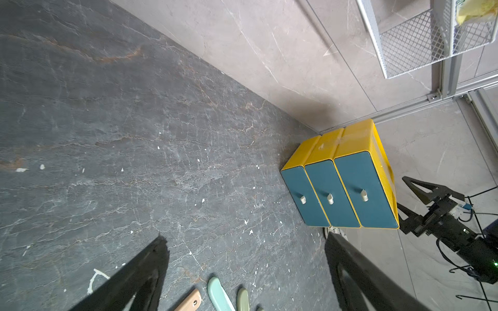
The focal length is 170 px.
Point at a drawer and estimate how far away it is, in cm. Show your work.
Pixel: (322, 173)
Endpoints: (317, 162), (345, 226)
Span in pixels = √((345 - 317)² + (226 - 162)²) = 70 px
Actual span ≈ 18.1 cm
Distance from the camera = focal length × actual span / span in pixels = 170 × 18.1 / 70 = 44.0 cm
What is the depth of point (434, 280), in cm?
54.1
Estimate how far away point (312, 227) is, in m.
0.555
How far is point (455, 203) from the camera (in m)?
0.379
